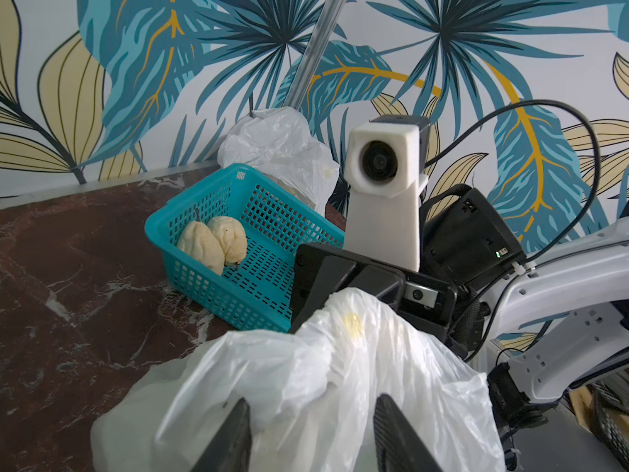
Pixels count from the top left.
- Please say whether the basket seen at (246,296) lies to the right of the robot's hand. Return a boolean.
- false
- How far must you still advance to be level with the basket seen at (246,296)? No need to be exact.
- around 8 inches
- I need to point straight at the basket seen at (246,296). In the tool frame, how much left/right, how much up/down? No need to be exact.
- 3 inches to the left, 4 inches down
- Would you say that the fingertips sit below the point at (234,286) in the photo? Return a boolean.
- true
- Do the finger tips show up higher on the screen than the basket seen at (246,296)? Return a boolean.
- false
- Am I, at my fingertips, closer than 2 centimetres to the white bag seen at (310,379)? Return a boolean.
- true
